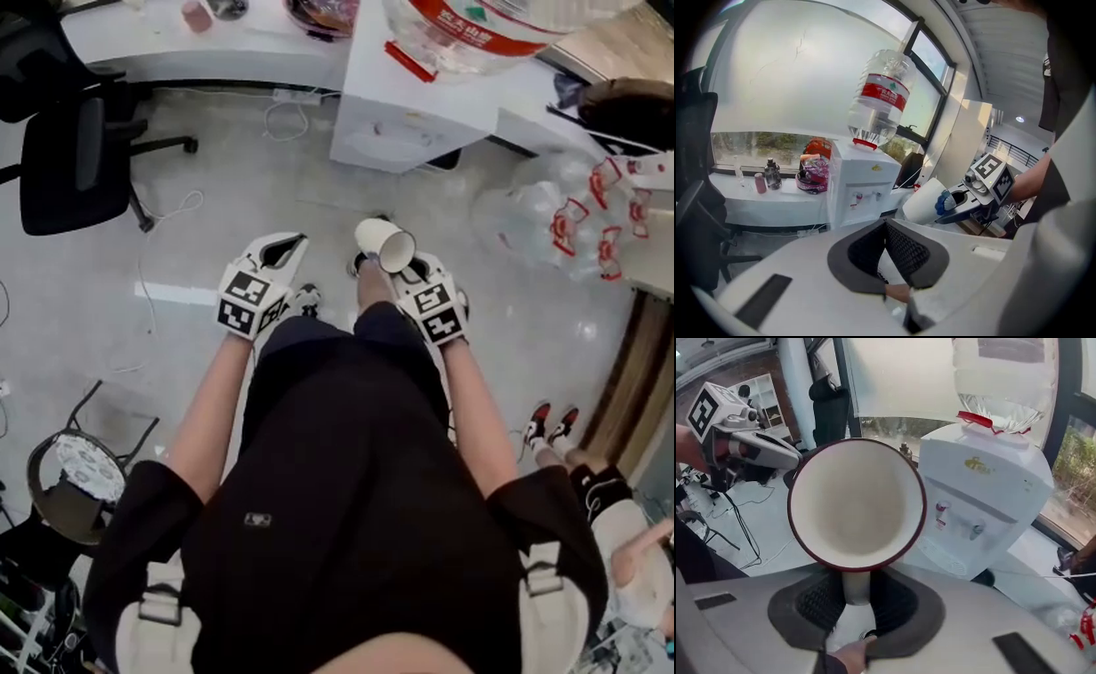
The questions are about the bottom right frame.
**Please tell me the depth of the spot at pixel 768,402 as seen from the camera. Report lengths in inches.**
The depth is 64.4 inches.

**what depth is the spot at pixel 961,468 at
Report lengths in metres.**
The camera is 0.276 metres from the spot at pixel 961,468.

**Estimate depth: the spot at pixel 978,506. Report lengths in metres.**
Maybe 0.304 metres.

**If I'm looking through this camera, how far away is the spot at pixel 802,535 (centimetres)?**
7.1 centimetres.

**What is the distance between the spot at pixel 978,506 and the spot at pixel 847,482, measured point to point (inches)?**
approx 13.0 inches

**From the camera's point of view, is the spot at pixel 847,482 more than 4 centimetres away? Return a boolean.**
True

